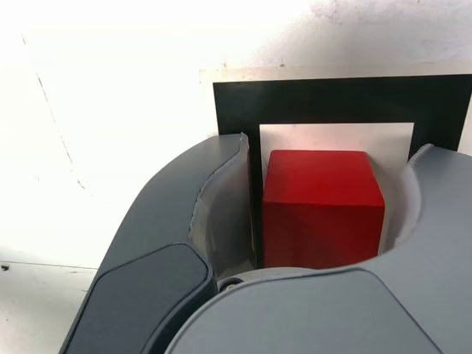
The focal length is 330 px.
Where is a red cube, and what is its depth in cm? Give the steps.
Position in the image: (323, 203)
Edges: (263, 209), (383, 209)
Size in pixels = 383 - 263 = 120 px
True size ~ 3.9 cm
Distance = focal length * true size / size in pixels = 330 * 3.9 / 120 = 10.7 cm
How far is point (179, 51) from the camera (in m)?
0.131
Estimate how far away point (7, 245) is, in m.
0.204
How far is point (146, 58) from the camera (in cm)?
13.4
